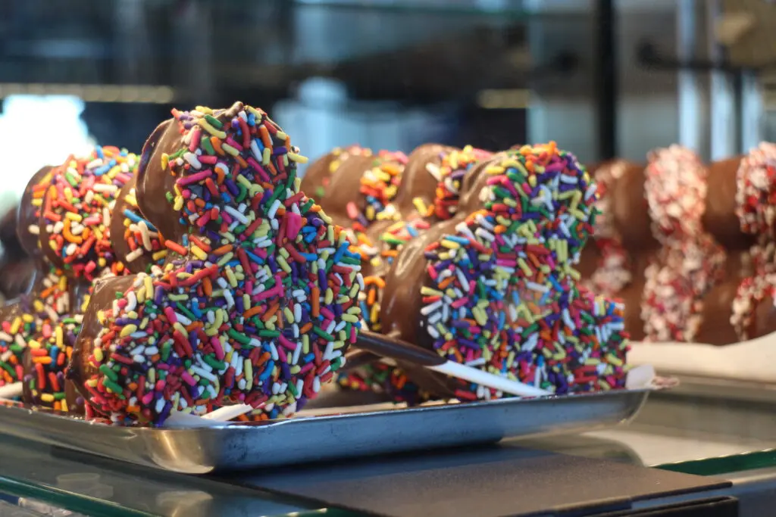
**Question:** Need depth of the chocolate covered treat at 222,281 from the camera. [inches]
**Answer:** About 19.7 in.

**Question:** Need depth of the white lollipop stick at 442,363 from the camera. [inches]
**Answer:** About 21.9 in.

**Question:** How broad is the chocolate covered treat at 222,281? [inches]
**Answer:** About 3.7 in, judging by the image.

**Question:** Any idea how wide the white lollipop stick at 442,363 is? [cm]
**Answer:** My estimate is 0.4 cm.

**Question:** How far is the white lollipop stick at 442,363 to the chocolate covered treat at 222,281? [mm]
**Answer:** Straight line: 89 mm.

